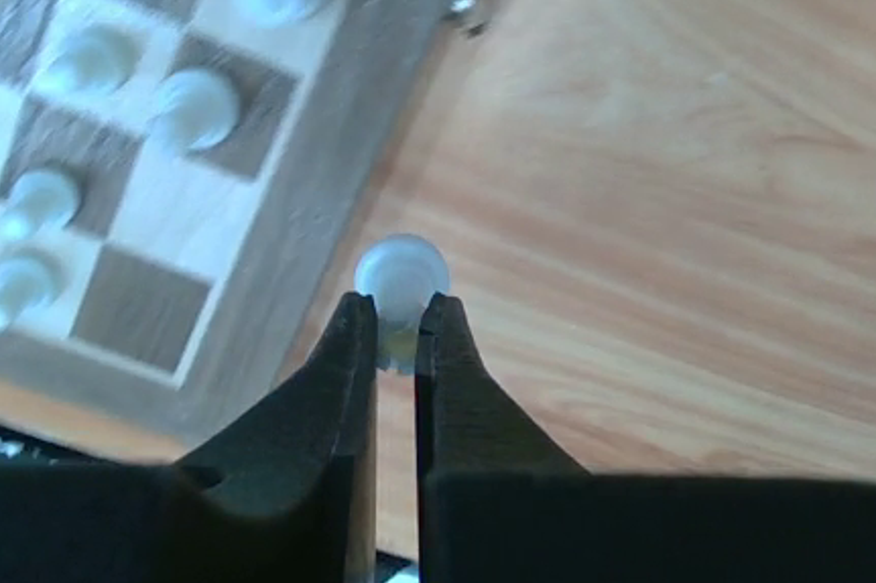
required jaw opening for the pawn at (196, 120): 0.019 meters
